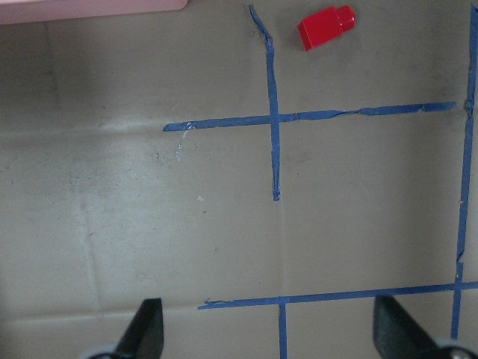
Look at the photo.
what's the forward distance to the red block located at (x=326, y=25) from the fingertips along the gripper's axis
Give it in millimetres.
230
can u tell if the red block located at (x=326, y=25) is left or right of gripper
right
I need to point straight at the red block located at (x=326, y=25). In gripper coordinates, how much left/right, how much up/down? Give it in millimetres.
right by 78; up by 196
